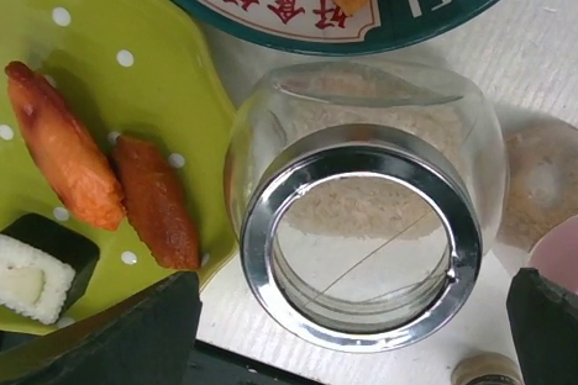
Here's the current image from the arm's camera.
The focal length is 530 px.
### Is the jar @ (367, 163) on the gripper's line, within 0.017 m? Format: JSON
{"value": false}

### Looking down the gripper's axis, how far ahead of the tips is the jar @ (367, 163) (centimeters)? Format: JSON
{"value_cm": 1.8}

